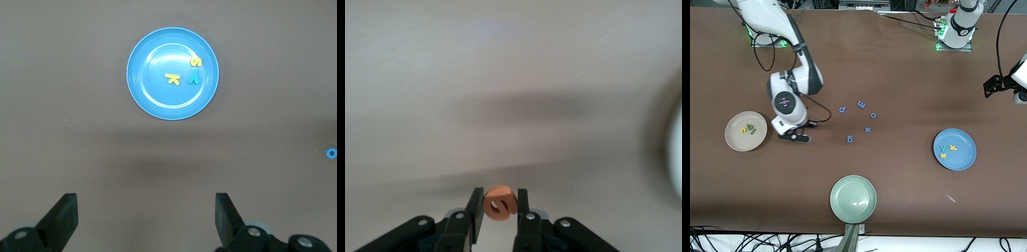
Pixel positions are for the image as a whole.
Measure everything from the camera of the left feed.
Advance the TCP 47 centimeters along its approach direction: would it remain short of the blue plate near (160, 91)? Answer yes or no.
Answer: no
